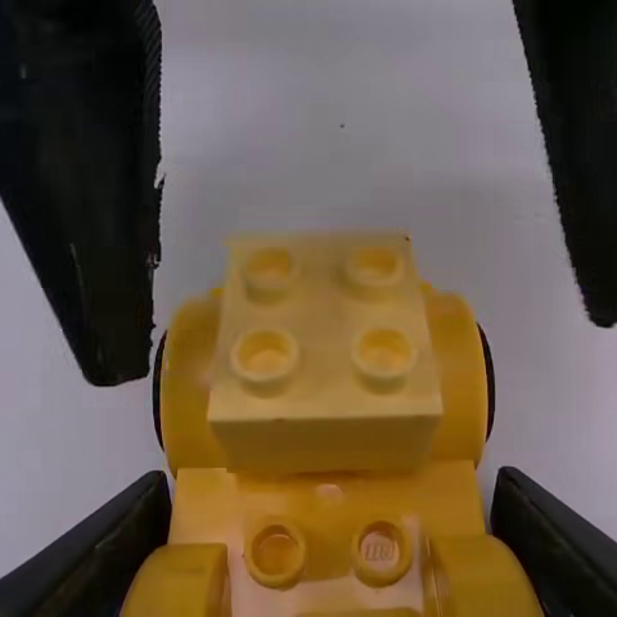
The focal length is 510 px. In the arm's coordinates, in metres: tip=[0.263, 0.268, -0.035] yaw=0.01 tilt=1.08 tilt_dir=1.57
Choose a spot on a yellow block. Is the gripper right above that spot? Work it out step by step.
Yellow block: pixel (324, 372)
Spot straight below the gripper: (334, 499)
Error right in the image ~ -0.002 m
Error up in the image ~ 0.008 m
Image right, in the arm's axes = (cos(yaw), sin(yaw)) = (cos(0.01), sin(0.01)) = (1.000, 0.010)
Image up, in the arm's axes = (-sin(yaw), cos(yaw)) = (-0.010, 1.000)
Move = error right * image right + error up * image up = -0.002 * (1.000, 0.010) + 0.008 * (-0.010, 1.000) = (-0.002, 0.008) m
Goal = tip + move = (0.263, 0.268) + (-0.002, 0.008) = (0.261, 0.276) m
Length of the move = sqrt((-0.002)**2 + 0.008**2) = 0.008 m
Lined up (within 0.02 m)? 0.008 < 0.02, so yes
